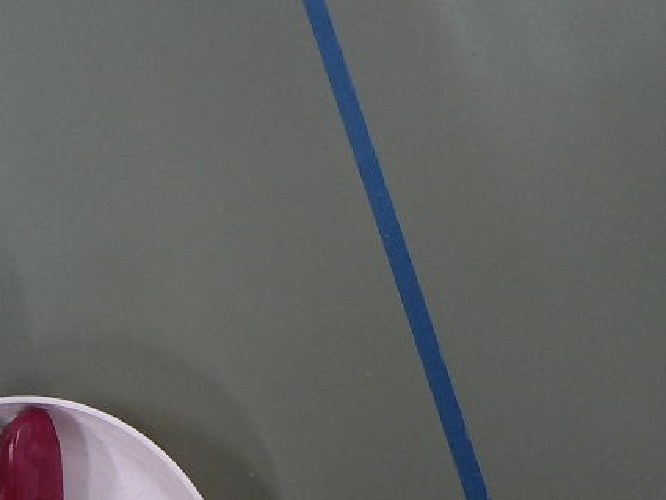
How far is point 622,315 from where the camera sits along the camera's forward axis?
33.6 cm

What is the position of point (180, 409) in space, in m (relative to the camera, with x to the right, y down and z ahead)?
(-0.075, 0.079, 0.353)

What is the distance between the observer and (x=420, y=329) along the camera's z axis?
0.344m

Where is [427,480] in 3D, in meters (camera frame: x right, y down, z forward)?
(0.044, 0.107, 0.339)

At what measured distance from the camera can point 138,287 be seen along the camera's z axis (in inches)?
14.16

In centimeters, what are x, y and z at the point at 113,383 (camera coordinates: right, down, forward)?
(-11.0, 6.7, 35.8)

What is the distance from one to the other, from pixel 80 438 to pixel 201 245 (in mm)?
112

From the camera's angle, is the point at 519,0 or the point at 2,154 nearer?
the point at 519,0

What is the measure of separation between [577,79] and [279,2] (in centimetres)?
14.7

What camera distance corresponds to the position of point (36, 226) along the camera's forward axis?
1.205ft

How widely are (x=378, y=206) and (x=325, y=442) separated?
0.380ft

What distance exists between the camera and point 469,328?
342 millimetres

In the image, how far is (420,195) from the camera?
0.348 meters

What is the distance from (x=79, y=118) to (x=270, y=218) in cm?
11.3

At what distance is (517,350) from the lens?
1.113 ft

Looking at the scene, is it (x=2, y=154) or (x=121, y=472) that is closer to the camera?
(x=121, y=472)

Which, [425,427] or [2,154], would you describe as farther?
[2,154]

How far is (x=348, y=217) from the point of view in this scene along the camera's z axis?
0.351 m

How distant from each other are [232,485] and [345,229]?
135 mm

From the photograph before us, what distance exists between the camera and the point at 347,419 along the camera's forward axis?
34.5 centimetres

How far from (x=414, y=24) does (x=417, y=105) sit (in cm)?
4.0
